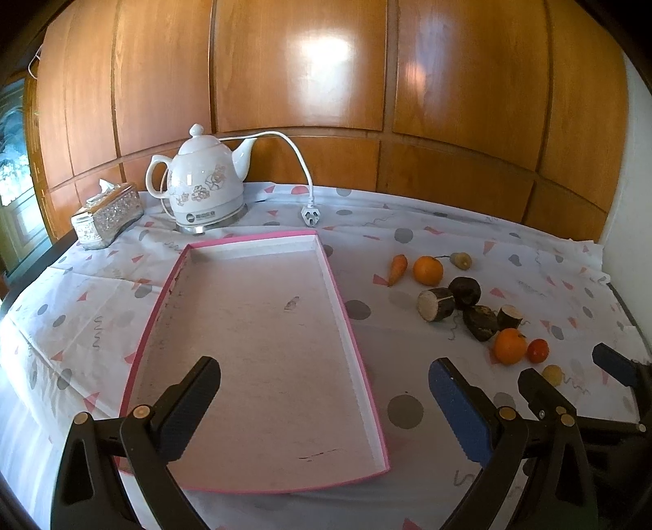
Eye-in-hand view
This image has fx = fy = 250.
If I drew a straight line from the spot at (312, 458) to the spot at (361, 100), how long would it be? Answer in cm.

54.8

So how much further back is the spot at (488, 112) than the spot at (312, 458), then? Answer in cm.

20.1

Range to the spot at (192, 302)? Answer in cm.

26.1

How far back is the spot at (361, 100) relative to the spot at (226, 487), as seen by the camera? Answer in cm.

27.5

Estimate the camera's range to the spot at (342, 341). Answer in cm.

22.2

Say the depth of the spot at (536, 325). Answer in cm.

24.9

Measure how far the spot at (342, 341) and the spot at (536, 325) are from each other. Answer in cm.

27.7

